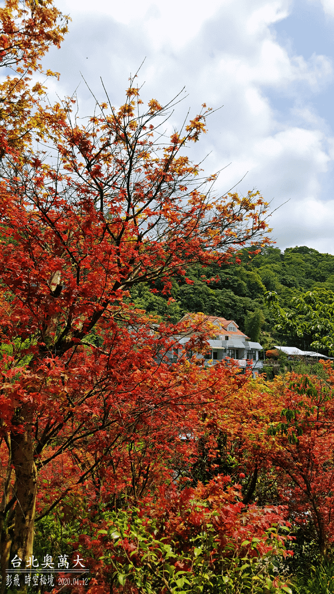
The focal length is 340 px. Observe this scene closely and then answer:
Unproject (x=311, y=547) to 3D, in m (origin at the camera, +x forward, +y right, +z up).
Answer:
(6.11, 2.59, -4.51)

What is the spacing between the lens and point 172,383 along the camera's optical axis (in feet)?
14.3

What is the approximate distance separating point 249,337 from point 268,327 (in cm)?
444

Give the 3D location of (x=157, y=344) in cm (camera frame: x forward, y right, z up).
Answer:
(454, -13, -63)

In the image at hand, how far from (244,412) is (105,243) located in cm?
482

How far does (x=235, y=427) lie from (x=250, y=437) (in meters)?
0.36

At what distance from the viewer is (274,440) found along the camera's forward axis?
5.84m

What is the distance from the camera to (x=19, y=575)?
365 cm

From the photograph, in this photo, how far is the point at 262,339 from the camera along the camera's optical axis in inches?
1902

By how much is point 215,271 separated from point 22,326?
536 centimetres

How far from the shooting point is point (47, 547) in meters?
4.38

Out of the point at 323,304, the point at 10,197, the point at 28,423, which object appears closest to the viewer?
the point at 28,423

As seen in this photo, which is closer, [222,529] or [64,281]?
[222,529]

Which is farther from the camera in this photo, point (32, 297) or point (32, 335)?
point (32, 335)

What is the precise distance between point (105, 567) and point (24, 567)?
4.16 feet

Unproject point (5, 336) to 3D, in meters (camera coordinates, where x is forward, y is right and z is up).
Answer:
(3.99, -1.89, -0.46)

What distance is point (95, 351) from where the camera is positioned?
3963 millimetres

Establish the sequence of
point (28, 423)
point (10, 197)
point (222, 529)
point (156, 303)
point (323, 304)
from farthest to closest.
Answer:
1. point (156, 303)
2. point (323, 304)
3. point (10, 197)
4. point (28, 423)
5. point (222, 529)

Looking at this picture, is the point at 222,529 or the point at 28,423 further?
the point at 28,423

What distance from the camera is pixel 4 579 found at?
360cm

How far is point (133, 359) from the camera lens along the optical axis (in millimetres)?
4043

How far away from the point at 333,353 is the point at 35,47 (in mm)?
6632

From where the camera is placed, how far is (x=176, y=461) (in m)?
6.31
